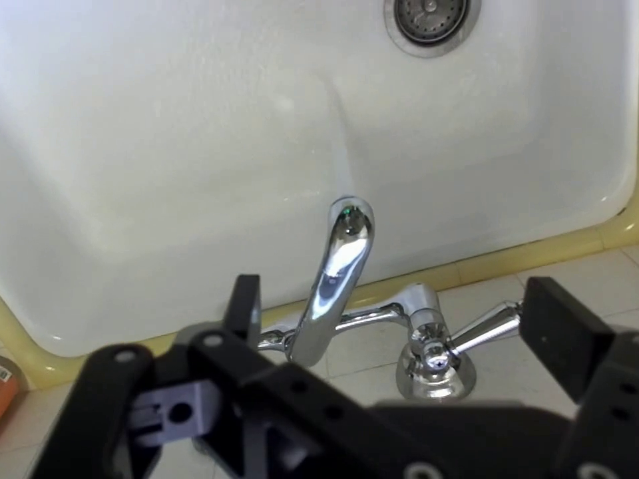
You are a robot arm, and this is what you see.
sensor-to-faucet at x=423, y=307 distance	392 millimeters.
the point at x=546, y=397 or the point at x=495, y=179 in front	The point at x=546, y=397.
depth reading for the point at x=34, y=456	520 millimeters.
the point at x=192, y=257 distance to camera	702 millimeters.
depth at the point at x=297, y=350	369 millimeters.
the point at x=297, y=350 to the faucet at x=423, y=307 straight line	106 millimeters.
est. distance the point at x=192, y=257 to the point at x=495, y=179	428 millimeters.
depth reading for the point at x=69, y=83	609 millimeters.
